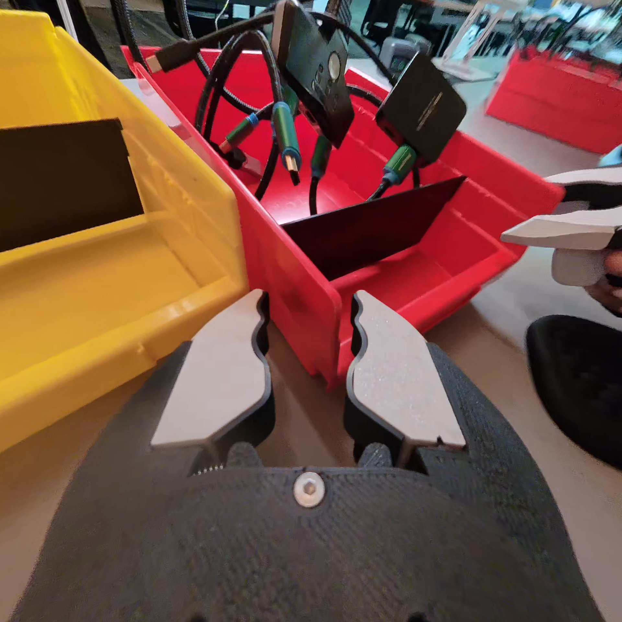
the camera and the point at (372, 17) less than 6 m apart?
yep
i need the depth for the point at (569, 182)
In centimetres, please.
roughly 20.4 cm
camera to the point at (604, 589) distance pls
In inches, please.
roughly 5.6 in
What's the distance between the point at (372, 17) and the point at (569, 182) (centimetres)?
roughly 371.1 cm
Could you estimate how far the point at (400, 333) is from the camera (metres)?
roughly 0.097 m
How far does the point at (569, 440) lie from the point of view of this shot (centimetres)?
roughly 19.0 cm
